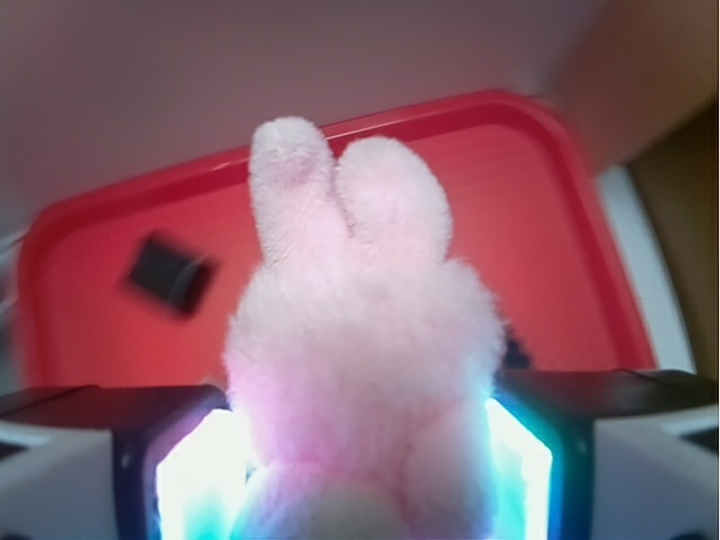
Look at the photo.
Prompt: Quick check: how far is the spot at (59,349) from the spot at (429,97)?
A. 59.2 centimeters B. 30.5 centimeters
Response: B

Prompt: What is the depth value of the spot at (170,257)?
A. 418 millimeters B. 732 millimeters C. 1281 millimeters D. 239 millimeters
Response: D

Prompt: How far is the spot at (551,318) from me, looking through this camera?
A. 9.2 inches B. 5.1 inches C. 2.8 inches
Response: A

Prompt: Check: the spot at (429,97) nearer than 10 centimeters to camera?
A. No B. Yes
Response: A

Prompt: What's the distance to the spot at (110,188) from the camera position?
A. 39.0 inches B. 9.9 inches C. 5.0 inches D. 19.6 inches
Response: B

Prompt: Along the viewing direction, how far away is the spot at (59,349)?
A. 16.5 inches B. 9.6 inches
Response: B

